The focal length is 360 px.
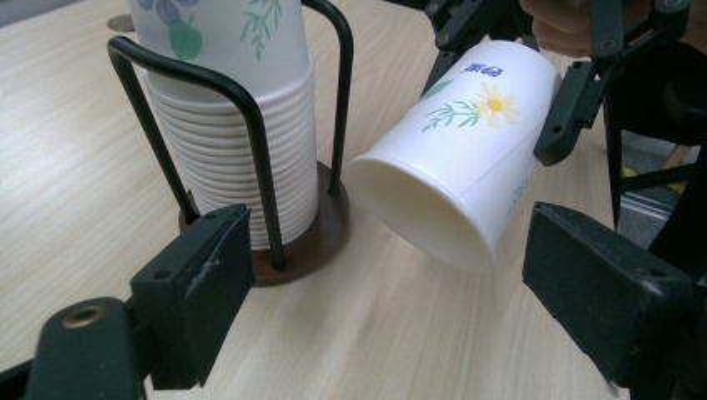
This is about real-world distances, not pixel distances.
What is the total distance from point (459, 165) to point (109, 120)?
11.62 inches

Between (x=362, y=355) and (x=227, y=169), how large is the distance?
0.117 metres

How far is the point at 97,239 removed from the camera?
8.64 inches

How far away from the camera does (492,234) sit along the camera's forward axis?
0.412ft

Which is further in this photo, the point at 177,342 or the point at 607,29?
the point at 607,29

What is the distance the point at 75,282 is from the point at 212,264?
0.180m

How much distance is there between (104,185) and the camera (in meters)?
0.247

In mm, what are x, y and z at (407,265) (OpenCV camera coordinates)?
(34, 42, 230)

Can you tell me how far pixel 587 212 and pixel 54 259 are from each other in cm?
36.3

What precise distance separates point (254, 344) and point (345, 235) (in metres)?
0.087

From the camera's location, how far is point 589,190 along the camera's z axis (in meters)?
0.296

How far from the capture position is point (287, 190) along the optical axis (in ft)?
0.609

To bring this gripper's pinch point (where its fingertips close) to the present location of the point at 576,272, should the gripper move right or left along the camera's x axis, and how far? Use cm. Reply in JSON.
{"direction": "right", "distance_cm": 3.2}

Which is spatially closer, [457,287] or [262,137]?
[262,137]

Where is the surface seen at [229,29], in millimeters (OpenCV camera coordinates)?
(-42, -58, 122)

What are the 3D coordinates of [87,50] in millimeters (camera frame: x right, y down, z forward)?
(-267, -150, 359)

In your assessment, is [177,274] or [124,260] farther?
[124,260]

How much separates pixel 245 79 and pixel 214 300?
89 millimetres

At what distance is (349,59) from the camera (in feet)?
0.570

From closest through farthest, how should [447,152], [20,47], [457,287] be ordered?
[447,152] < [457,287] < [20,47]

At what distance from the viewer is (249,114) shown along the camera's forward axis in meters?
0.126

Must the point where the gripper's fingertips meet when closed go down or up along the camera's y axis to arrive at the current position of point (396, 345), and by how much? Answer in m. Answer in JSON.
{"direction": "down", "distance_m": 0.071}

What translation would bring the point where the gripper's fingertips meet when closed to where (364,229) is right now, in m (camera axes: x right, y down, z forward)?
(-0.003, 0.012, 0.132)

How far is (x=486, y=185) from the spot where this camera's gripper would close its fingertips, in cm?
3.8

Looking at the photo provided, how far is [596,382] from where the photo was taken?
0.628 ft

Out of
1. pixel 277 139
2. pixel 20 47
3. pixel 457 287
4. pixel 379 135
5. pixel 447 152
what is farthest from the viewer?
pixel 20 47

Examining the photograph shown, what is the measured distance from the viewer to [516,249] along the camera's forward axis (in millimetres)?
248
